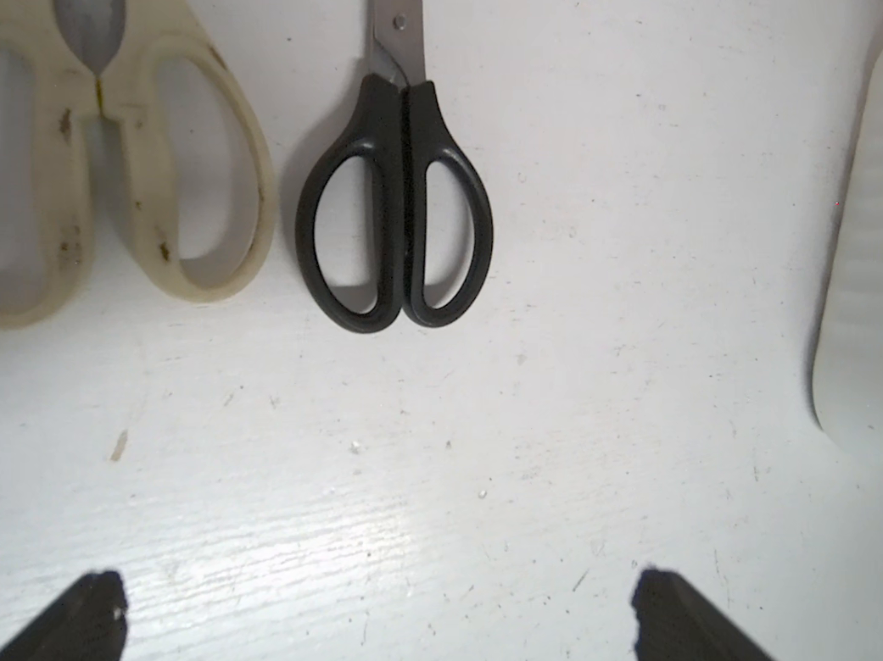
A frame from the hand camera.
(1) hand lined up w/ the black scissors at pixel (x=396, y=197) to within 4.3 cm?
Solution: yes
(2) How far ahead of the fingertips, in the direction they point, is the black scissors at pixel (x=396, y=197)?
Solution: Roughly 10 cm.
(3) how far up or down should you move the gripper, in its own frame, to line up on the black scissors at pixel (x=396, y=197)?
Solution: 3 cm up.
